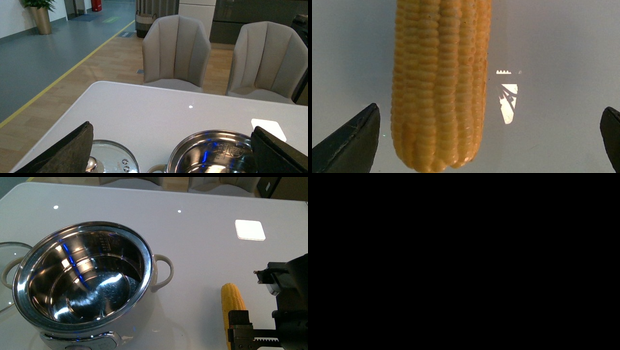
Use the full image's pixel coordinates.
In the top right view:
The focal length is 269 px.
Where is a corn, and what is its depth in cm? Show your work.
Location: (441, 32)
Edges: (395, 30), (489, 34)
Span in the image = √((489 - 395)² + (34 - 30)²) = 94 px
Real span ≈ 4.3 cm
Distance = focal length × real span / span in the image = 269 × 4.3 / 94 = 12.3 cm
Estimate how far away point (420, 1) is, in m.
0.115
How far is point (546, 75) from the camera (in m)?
0.171
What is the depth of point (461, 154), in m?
0.124
